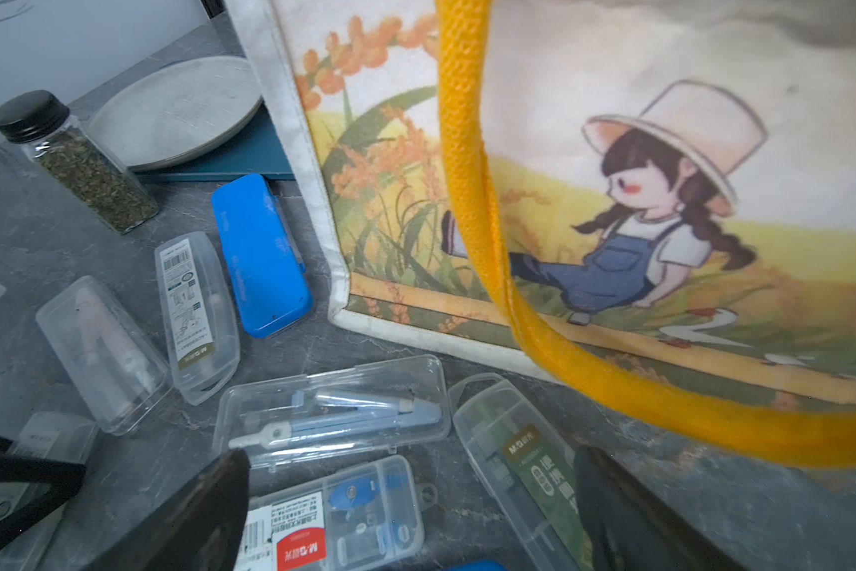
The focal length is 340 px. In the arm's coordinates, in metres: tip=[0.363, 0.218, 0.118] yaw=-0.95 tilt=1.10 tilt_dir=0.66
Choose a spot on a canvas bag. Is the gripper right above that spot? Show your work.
Canvas bag: at (751, 75)
Going straight down, the gripper lands at: (428, 499)
Gap right in the picture ≈ 0.088 m
Gap up in the picture ≈ 0.073 m
Picture right, in the arm's axes = (cos(yaw), sin(yaw)) = (cos(-0.95), sin(-0.95)) = (0.582, -0.813)
Picture up, in the arm's axes = (-sin(yaw), cos(yaw)) = (0.813, 0.582)
Move = gap right × picture right + gap up × picture up = 0.088 × (0.582, -0.813) + 0.073 × (0.813, 0.582) = (0.111, -0.029) m
New position = tip + move = (0.363, 0.218) + (0.111, -0.029) = (0.474, 0.189) m
Distance to move = √(0.111² + (-0.029)²) = 0.115 m
Lined up (within 0.02 m)? 0.115 ≥ 0.02, so no
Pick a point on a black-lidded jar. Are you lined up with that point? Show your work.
Black-lidded jar: at (34, 119)
Going straight down, the gripper lands at: (428, 499)
Gap right in the picture ≈ -0.277 m
Gap up in the picture ≈ 0.206 m
Picture right, in the arm's axes = (cos(yaw), sin(yaw)) = (cos(-0.95), sin(-0.95)) = (0.582, -0.813)
Picture up, in the arm's axes = (-sin(yaw), cos(yaw)) = (0.813, 0.582)
Move = gap right × picture right + gap up × picture up = -0.277 × (0.582, -0.813) + 0.206 × (0.813, 0.582) = (0.006, 0.345) m
New position = tip + move = (0.363, 0.218) + (0.006, 0.345) = (0.369, 0.563) m
Distance to move = √(0.006² + 0.345²) = 0.345 m
Lined up (within 0.02 m)? 0.345 ≥ 0.02, so no
